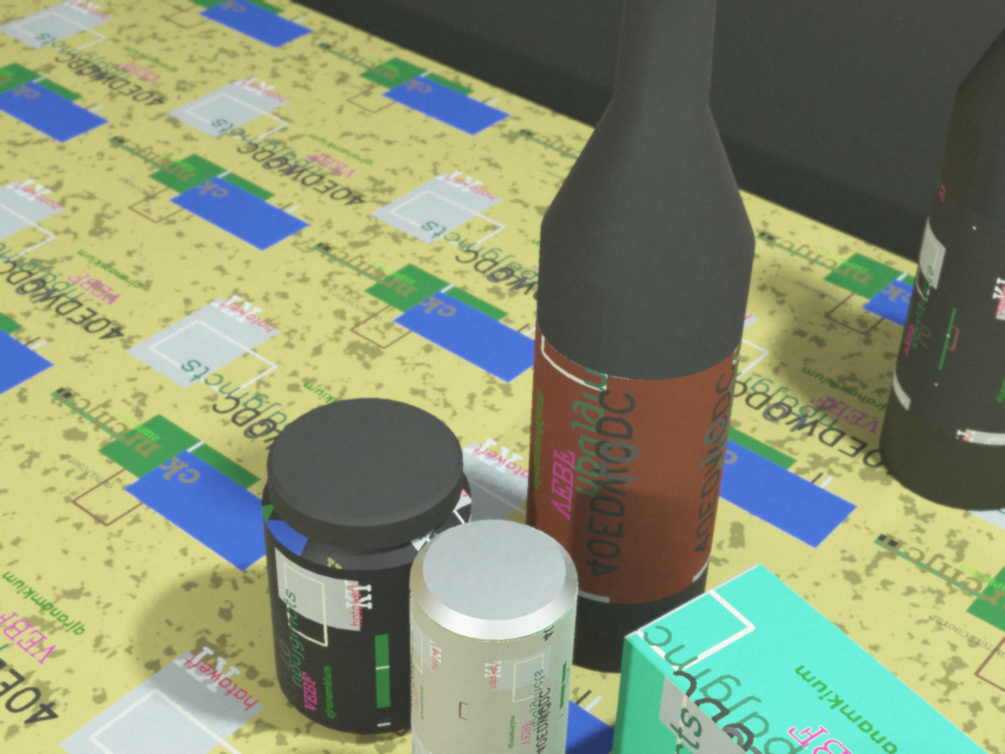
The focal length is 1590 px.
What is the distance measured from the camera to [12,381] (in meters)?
0.79

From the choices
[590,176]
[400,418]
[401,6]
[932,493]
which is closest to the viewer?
[590,176]

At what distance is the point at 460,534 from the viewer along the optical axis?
51.2 cm

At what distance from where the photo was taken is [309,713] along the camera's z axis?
2.008ft

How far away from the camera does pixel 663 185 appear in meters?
0.52

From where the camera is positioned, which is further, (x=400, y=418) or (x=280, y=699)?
(x=280, y=699)

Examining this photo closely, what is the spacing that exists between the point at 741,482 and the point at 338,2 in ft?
2.57

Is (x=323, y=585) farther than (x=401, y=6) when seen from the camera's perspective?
No

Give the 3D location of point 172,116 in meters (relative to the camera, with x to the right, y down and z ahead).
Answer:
(-0.207, -0.164, 1.003)

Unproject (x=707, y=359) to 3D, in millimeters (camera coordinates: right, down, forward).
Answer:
(71, -6, 556)

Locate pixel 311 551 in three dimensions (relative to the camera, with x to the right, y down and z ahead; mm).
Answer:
(-67, 61, 559)

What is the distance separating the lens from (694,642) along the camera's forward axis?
0.55 m

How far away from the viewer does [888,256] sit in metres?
0.90

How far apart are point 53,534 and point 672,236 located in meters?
0.33

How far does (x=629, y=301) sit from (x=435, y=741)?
15.9 cm

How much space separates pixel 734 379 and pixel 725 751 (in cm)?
13.7

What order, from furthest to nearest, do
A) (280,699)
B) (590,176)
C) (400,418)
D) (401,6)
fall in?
1. (401,6)
2. (280,699)
3. (400,418)
4. (590,176)

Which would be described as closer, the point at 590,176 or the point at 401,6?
the point at 590,176

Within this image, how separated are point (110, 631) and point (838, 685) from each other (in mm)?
300

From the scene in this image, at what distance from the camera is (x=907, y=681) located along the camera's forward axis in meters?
0.65

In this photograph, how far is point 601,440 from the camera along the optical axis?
0.57 meters

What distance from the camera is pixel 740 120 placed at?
1154mm

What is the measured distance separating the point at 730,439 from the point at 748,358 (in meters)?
0.07
